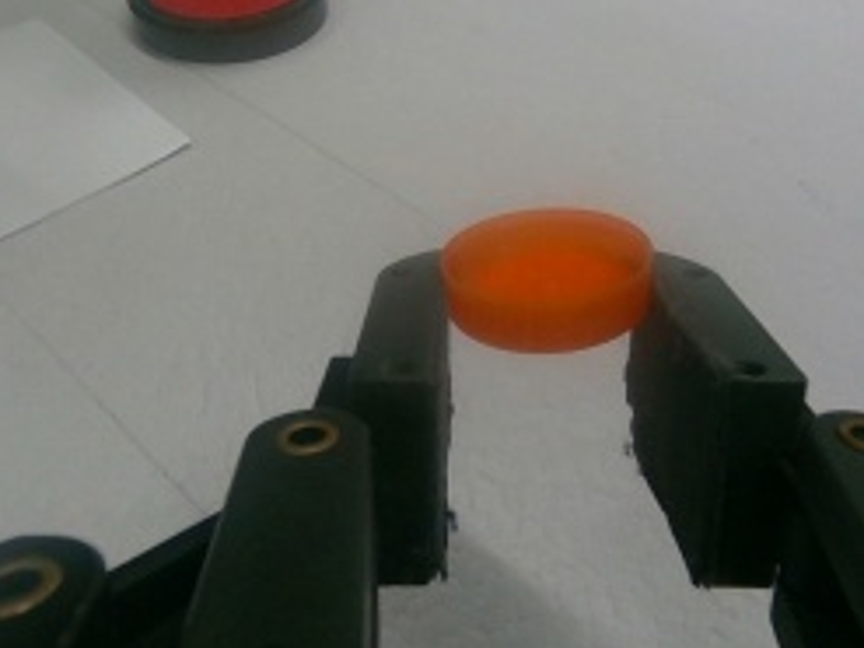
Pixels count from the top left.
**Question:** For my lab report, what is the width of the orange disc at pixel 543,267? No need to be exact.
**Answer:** Maybe 1 inch.

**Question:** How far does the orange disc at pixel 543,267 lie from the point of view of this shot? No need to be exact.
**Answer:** Around 4 inches.

